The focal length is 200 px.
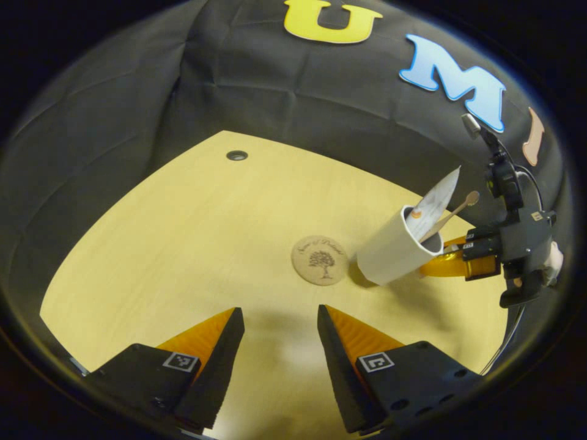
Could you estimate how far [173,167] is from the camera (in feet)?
1.32

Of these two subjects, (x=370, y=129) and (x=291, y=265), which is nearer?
(x=291, y=265)

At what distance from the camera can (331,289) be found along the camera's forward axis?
28.5 centimetres

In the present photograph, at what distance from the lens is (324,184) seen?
47.1cm

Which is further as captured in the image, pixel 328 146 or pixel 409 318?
pixel 328 146

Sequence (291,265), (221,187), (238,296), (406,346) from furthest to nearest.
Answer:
(221,187)
(291,265)
(238,296)
(406,346)

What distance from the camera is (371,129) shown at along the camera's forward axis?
523 millimetres

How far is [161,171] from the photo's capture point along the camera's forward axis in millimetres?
384

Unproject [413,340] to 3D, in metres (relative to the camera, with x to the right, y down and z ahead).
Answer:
(0.222, 0.244, 0.230)

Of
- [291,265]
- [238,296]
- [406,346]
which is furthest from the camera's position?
[291,265]

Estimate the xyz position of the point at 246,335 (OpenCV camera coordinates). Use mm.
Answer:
(-60, 174, 208)

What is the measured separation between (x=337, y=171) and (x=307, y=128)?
21.5 centimetres

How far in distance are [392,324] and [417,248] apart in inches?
6.89

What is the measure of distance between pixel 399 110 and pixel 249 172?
50.9cm

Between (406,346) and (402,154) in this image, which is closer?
(406,346)

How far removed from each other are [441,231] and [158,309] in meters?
0.69

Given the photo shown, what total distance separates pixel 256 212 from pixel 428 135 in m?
0.60

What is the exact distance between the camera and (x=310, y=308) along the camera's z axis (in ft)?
0.84

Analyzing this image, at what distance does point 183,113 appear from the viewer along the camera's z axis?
25.04 inches

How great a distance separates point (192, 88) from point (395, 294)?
1.01 m

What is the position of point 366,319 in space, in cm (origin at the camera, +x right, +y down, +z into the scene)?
(12.0, 17.9, 25.7)

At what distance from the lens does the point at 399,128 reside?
19.02 inches

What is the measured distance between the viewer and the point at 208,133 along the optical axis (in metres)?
0.69
